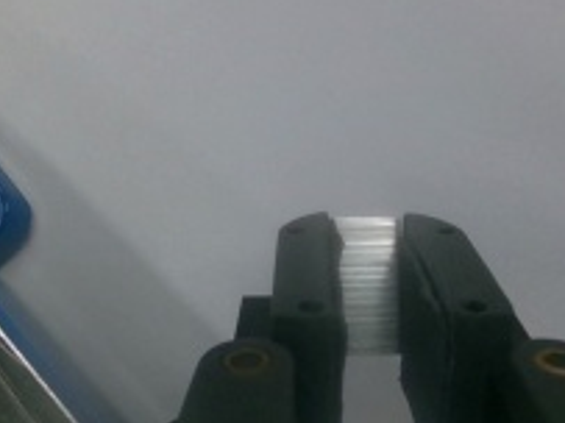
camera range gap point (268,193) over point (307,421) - 8 cm.
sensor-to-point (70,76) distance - 17 cm.
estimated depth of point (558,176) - 15 cm.
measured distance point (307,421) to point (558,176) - 10 cm.
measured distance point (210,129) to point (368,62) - 5 cm.
